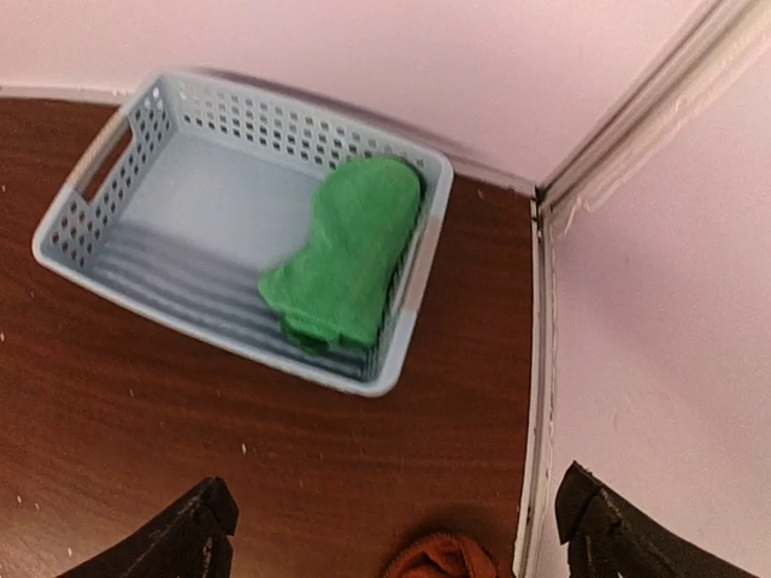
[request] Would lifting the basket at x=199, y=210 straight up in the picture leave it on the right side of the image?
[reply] no
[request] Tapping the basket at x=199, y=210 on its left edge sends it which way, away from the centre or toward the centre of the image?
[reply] toward the centre
